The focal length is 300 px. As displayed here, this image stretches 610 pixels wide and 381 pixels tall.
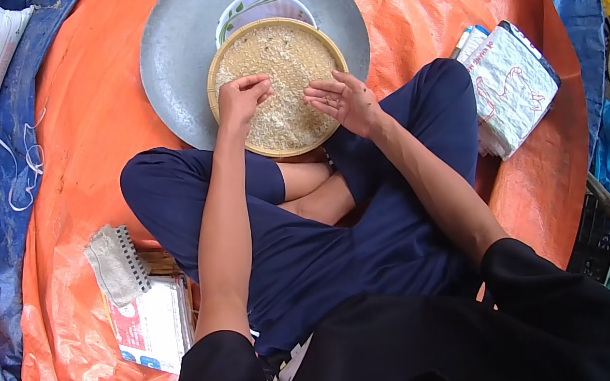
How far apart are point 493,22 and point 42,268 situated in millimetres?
1516

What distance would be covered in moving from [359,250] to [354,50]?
425mm

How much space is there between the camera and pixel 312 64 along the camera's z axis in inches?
21.38

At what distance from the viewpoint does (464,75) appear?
0.478 meters

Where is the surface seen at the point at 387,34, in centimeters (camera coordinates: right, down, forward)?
(20.2, -35.5, 60.0)

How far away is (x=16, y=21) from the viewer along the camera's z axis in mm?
461

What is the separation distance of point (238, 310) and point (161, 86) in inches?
19.40

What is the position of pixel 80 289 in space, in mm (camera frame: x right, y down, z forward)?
(-592, 274, 600)

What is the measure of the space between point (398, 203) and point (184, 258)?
0.355 meters

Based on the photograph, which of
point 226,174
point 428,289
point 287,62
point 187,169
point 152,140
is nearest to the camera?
point 428,289

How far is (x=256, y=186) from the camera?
51.9 centimetres

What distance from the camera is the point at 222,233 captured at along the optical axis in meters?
0.389

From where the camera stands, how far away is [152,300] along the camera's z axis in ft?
1.815

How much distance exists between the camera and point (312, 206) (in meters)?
0.545

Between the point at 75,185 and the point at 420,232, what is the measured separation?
30.30 inches

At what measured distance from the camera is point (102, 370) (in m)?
0.650

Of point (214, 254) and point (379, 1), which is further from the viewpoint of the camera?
point (379, 1)

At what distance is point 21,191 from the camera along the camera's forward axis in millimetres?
566

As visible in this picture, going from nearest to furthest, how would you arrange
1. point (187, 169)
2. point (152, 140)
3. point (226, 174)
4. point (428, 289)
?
1. point (428, 289)
2. point (226, 174)
3. point (187, 169)
4. point (152, 140)

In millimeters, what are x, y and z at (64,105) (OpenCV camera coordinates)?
(-640, -237, 583)

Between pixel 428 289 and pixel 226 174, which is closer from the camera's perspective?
pixel 428 289

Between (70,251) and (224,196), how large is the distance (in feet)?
1.738
